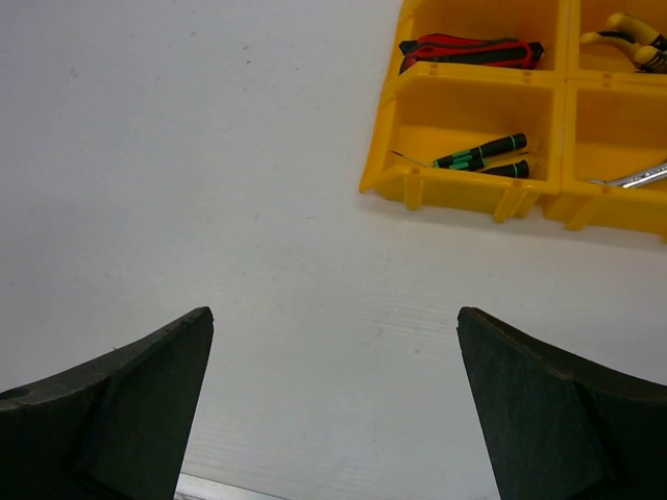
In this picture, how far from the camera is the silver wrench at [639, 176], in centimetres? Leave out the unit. 40.5
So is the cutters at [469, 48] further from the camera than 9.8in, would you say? Yes
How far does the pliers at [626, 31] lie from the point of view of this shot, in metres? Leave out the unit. 0.389
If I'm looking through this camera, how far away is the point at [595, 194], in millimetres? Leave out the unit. 338
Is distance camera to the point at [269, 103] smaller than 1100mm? Yes
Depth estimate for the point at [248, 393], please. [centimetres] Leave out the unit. 39.6
